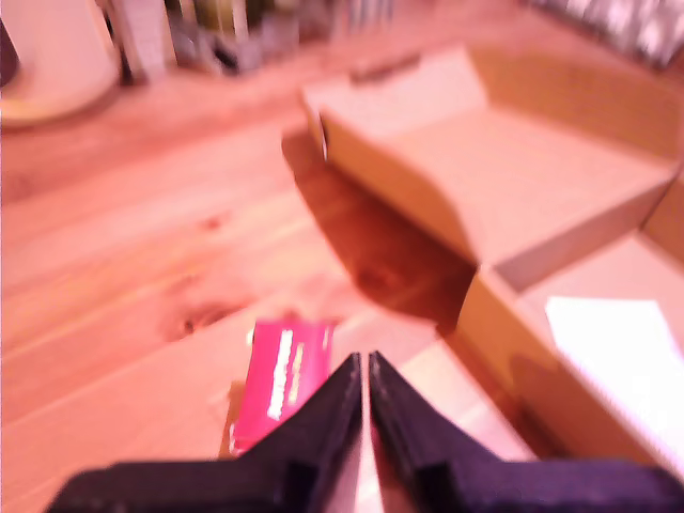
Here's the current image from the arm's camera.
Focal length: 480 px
Roughly how far is point column 419, row 187 from point column 274, row 207 in the actual scene? Roughly is fine. I'd say 0.15 m.
For this image, is the camera closer to point column 394, row 218 or not, when compared with point column 657, row 350? no
Which of point column 419, row 187 and point column 274, row 207 is at the front, depth-wise? The closer one is point column 419, row 187.
How do point column 642, row 407 and point column 17, row 108 compare, which is closer to the camera? The nearer one is point column 642, row 407.
